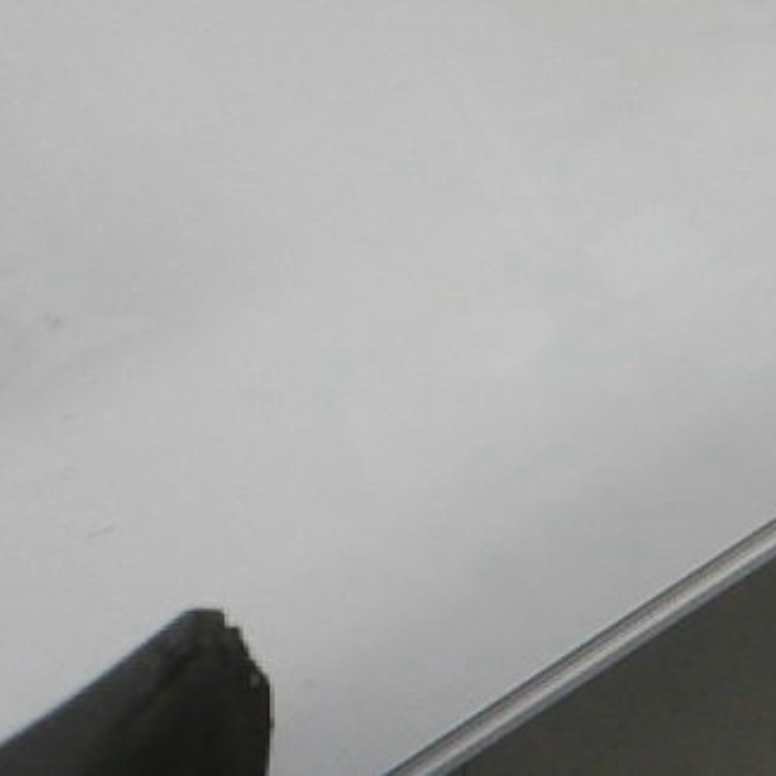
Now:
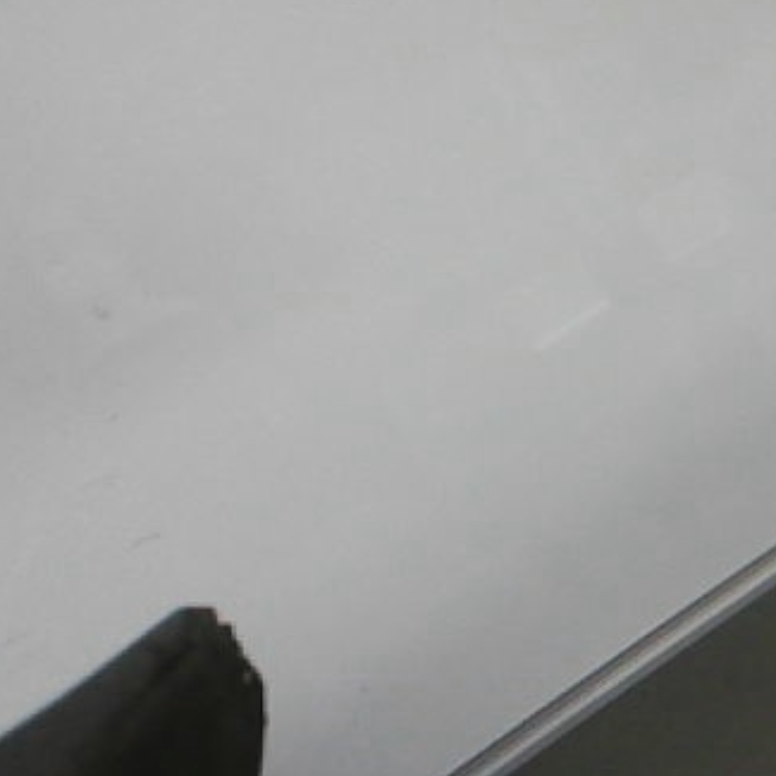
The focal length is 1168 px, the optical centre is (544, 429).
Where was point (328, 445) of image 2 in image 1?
[287, 446]
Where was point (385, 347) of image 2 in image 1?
[346, 355]
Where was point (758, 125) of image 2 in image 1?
[706, 163]
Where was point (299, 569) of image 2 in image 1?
[254, 564]
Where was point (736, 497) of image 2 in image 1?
[677, 514]
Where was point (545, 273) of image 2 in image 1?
[501, 292]
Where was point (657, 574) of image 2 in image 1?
[599, 584]
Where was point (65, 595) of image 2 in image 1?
[27, 579]
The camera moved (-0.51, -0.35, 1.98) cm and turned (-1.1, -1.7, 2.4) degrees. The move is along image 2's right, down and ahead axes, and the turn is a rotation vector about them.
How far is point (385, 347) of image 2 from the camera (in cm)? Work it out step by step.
Match in image 1: (346, 355)
Lens distortion: small
Corrected for the turn = (346, 355) rotated by (1.1, 1.7, -2.4) degrees = (378, 340)
Parallax in x = 378 - 385 = -7 px, too small to triangulate
Depth ~ 33.8 cm
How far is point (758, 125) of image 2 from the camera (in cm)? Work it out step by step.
Match in image 1: (706, 163)
Lens distortion: small
Corrected for the turn = (706, 163) rotated by (1.1, 1.7, -2.4) degrees = (730, 131)
Parallax in x = 730 - 758 = -28 px
Pixels from centre = 730 - 544 = 186 px
Depth = (focal length * move right - pixels from centre * move ahead) / parallax = (1168 * (-0.51) - 186 * 1.98) / (-28) = (-595.68 - 368.28) / (-28) = -963.96 / (-28) = 34.4 cm
